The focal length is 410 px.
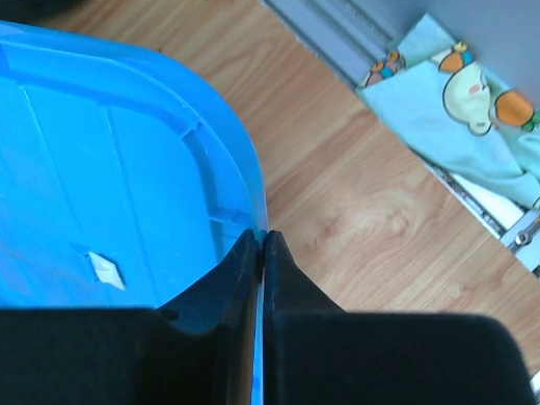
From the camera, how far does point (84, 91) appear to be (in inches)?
5.68

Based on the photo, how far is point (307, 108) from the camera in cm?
35.9

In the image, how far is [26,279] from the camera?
0.25 metres

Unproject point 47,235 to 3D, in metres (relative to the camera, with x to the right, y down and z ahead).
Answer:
(-0.114, 0.017, 0.209)

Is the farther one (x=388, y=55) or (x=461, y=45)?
(x=388, y=55)

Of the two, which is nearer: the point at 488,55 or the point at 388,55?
the point at 488,55

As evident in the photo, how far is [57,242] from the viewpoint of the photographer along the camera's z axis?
211 millimetres

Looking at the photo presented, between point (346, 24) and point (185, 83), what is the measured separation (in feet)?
1.00

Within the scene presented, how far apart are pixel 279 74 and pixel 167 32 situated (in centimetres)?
11.4

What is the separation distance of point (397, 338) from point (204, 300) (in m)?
0.06

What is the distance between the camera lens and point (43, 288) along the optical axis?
0.808 ft

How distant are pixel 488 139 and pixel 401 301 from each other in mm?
159

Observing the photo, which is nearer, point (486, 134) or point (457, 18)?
point (457, 18)

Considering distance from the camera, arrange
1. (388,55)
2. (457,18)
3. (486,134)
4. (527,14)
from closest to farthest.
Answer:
(527,14), (457,18), (486,134), (388,55)

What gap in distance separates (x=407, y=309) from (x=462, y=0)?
25.2cm

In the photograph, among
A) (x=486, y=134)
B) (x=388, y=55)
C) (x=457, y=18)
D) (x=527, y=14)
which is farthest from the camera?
(x=388, y=55)

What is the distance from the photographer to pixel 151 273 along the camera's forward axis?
19.8cm

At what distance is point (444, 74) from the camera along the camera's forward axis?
0.34 meters

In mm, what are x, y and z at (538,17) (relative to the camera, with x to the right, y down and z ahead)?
(178, -123, 257)

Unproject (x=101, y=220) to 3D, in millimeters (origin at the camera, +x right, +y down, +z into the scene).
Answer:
(-77, 8, 186)

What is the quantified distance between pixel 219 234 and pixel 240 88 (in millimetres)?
235

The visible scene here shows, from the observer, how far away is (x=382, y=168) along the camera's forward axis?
1.150 feet

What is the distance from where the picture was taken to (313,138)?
35.8cm
